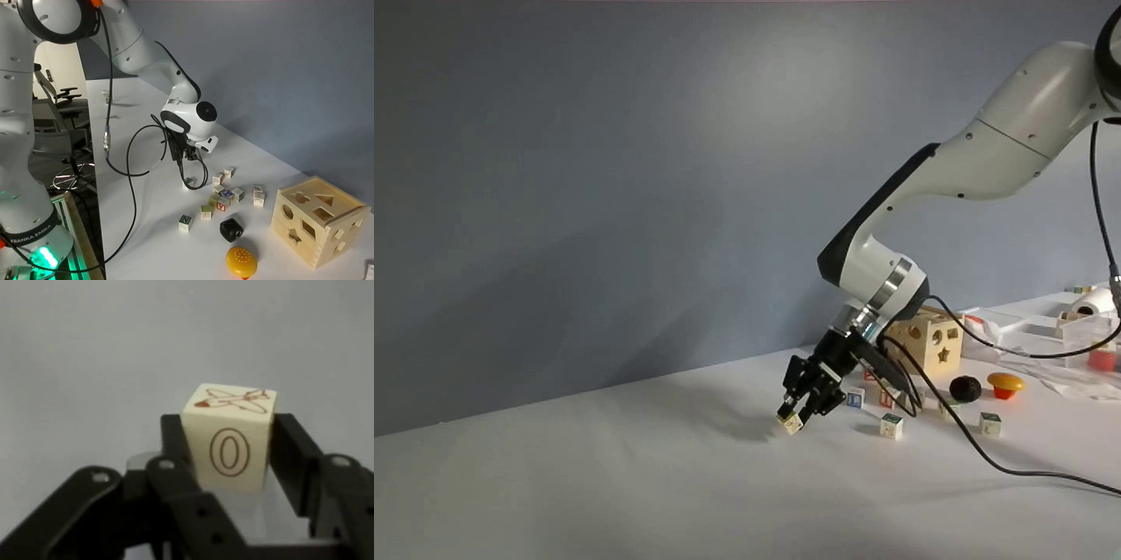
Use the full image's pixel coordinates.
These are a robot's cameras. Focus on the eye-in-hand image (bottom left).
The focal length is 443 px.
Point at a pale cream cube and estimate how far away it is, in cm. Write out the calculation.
Position in the image: (230, 404)
Opposite edges: (217, 488), (230, 385)
Span in the image = √((230 - 217)² + (488 - 385)²) = 104 px
Real span ≈ 4.0 cm
Depth = focal length · real span / span in the image = 443 · 4.0 / 104 = 17.0 cm
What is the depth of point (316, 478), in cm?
12.5
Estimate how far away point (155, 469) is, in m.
0.124
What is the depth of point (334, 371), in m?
0.307
